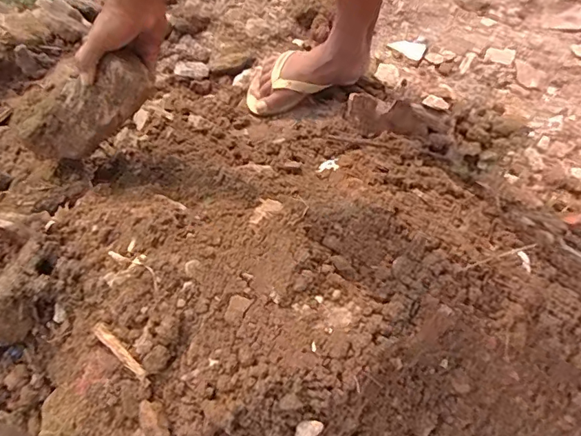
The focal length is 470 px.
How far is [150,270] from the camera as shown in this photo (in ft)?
1.505

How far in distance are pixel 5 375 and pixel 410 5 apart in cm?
106.8

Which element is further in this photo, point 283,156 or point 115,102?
point 283,156

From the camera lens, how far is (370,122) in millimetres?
781

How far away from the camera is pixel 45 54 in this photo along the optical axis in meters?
0.896

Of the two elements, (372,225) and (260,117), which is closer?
(372,225)

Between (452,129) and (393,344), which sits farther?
(452,129)

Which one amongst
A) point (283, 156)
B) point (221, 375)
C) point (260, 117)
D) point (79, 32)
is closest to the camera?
point (221, 375)

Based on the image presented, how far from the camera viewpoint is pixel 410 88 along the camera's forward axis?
930 millimetres

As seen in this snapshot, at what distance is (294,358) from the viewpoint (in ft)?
1.407

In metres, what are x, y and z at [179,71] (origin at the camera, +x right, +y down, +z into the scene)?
(-0.222, -0.290, 0.907)

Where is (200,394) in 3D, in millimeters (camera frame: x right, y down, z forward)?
(-84, 163, 423)

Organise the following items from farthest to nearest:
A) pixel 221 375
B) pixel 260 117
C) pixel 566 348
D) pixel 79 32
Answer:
pixel 79 32 > pixel 260 117 > pixel 566 348 > pixel 221 375

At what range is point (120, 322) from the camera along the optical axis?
0.449 m

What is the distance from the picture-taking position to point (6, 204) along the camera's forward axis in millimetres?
623

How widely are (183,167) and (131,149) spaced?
4.36 inches

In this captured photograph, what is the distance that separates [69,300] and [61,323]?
1.04 inches

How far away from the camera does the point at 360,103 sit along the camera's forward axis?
2.544 ft

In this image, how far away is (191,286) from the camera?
455 mm

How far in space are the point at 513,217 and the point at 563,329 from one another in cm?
15.9

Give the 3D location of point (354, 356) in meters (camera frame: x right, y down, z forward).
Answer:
(0.056, 0.126, 0.436)

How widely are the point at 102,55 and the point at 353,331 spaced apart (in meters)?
0.420

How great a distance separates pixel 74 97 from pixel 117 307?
10.97 inches
